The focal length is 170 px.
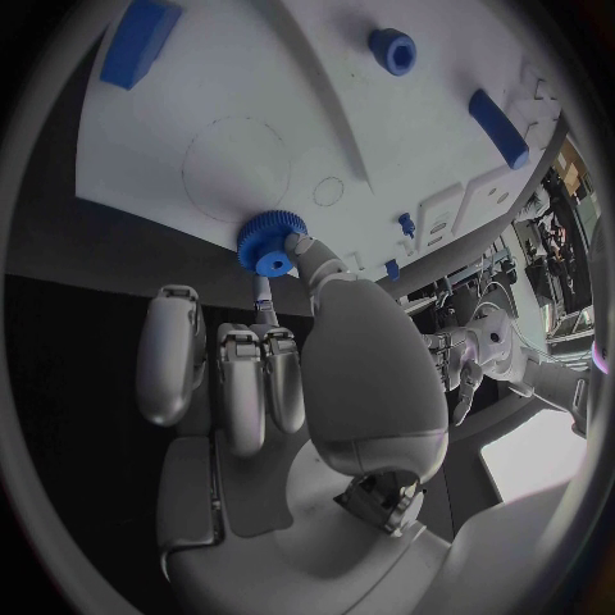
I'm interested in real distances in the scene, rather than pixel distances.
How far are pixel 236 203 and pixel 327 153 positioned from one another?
0.200ft

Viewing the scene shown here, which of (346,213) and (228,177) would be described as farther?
(346,213)

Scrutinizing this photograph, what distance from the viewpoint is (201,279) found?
0.163 m

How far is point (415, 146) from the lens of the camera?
0.233ft

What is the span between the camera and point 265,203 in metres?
0.105

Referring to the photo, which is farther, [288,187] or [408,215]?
[408,215]

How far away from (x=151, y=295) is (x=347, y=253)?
0.765 ft

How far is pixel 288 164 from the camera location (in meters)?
0.085

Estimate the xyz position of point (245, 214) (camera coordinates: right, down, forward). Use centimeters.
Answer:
(-4.0, -5.1, 10.8)

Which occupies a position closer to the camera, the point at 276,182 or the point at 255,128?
the point at 255,128

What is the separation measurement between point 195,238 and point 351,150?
4.77 inches

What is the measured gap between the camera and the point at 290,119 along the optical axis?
6.3 cm

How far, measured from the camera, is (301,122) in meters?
0.066

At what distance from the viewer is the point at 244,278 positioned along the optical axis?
191mm

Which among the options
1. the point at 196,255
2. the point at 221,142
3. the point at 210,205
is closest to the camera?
the point at 221,142

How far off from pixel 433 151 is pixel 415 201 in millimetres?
67

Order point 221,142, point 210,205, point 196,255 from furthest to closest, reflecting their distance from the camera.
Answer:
point 196,255, point 210,205, point 221,142

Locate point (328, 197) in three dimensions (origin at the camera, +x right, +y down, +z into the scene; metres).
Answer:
(0.019, -0.064, 0.115)

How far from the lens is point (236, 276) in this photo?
0.181 meters

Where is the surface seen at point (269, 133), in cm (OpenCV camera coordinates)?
(-1.6, -6.8, 6.7)

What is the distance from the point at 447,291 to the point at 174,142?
5.098 feet

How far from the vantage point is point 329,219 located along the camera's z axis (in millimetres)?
137
